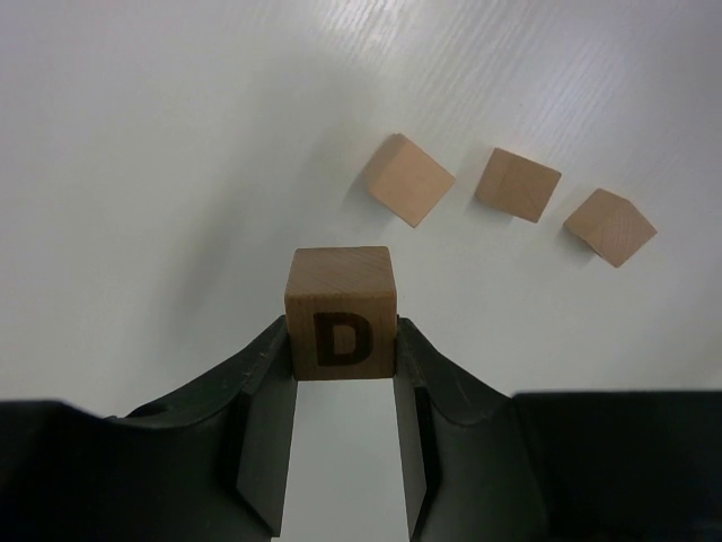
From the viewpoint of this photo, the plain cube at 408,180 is 200 millimetres away.
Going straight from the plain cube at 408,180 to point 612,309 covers 193 millimetres.
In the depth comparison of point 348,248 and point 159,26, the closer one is point 348,248.
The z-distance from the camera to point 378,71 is 234 millimetres.
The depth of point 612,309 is 302 millimetres.
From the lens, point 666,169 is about 265 millimetres away.
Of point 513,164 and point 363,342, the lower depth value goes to point 363,342.
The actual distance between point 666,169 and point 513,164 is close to 110 millimetres.
